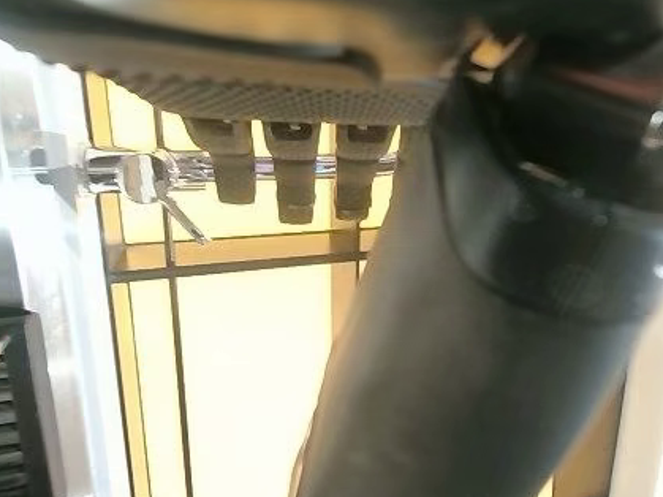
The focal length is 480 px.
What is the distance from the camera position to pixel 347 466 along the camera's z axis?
0.238ft

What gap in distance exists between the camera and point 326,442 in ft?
0.245

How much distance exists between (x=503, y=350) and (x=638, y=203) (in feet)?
0.068

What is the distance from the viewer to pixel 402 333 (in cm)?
6.0

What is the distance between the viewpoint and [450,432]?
0.061 metres

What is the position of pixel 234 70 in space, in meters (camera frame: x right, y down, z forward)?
(-0.012, -0.022, 0.063)

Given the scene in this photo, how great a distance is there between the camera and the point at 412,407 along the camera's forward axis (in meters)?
0.062

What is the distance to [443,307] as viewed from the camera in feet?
0.180

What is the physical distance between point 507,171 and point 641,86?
0.070 feet

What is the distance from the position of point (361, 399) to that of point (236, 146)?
3.02 inches

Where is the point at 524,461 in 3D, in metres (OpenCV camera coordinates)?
(0.025, 0.028, 0.061)

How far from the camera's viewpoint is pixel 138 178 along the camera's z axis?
16.21 inches

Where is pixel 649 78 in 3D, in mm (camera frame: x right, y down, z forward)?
(36, -19, 53)

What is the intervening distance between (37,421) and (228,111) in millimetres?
432

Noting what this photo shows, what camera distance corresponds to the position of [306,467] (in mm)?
82

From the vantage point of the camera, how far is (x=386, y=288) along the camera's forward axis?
6.1 cm

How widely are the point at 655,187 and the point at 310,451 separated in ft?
0.209
